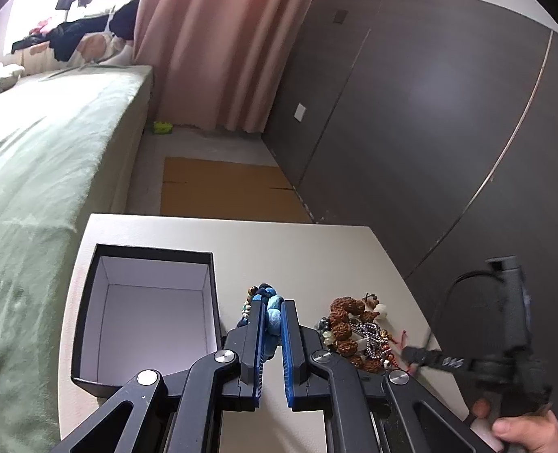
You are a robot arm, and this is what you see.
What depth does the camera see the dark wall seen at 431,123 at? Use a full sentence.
The camera is separated from the dark wall seen at 431,123 by 58.5 cm.
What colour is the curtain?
The curtain is pink.
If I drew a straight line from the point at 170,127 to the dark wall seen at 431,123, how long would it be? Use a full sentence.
distance from the point at 170,127 to the dark wall seen at 431,123 is roughly 136.1 cm
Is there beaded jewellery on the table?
Yes, there is.
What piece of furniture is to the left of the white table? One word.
Bed
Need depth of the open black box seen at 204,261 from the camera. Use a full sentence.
The image puts the open black box seen at 204,261 at a depth of 19.3 cm.
